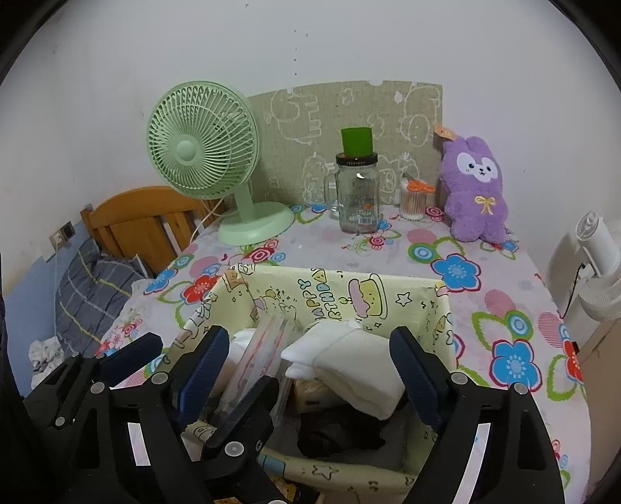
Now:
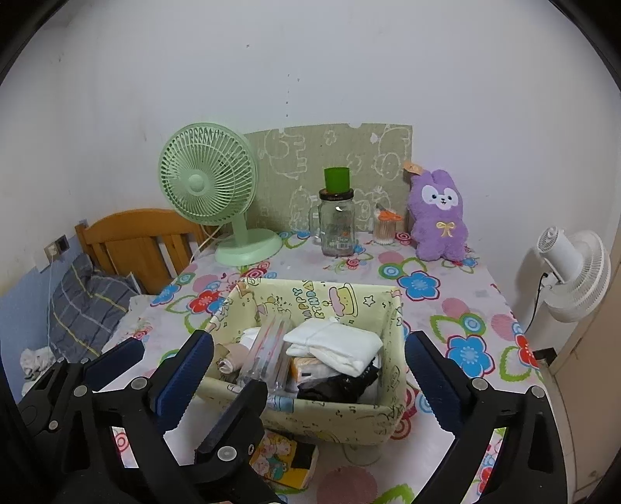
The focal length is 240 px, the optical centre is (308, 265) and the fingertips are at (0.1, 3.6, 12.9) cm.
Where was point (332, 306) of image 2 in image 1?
[352, 304]
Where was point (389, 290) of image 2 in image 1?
[432, 286]
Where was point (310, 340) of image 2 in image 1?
[318, 359]
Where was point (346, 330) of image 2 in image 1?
[369, 343]
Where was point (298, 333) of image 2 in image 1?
[302, 347]
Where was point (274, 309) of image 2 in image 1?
[275, 305]
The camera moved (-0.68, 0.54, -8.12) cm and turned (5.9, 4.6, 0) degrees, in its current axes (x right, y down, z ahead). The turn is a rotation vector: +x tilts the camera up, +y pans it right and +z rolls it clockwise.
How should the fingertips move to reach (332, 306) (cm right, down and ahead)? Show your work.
In image 1: (352, 304)
Lens distortion: small
Without the rotation = (352, 304) rotated by (-5.9, -4.6, 0) degrees = (333, 329)
Disparity in y = 329 - 306 = 23 px
Pixels from centre = 329 - 265 = 64 px
Depth = (focal length × move down - pixels from centre × move ahead) / disparity = (240 × 0.54 - 64 × (-8.12)) / 23 = (129.6 - (-519.68)) / 23 = 649.28 / 23 = 28.2 cm
Right of the camera = (x - centre x) × depth / focal length = (332 - 308) × 28.2 / 240 = 2.8 cm
Down from the camera = (y - centre y) × depth / focal length = (306 - 265) × 28.2 / 240 = 4.8 cm
Offset = (right, down, depth) - fingertips = (2.8, 4.8, 28.2) - (0.1, 3.6, 12.9) = (2.7, 1.2, 15.3) cm
Is that point where the fingertips would close? no
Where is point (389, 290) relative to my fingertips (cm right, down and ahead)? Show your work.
In image 1: (432, 286)
Lens distortion: too large to triangulate
Depth by eye ≈ 25.4 cm
Right of the camera ≈ 8.9 cm
Down from the camera ≈ 2.8 cm
Offset = (right, down, depth) - fingertips = (8.9, 2.8, 25.4) - (0.1, 3.6, 12.9) = (8.8, -0.8, 12.5) cm
Is that point where the fingertips would close? no
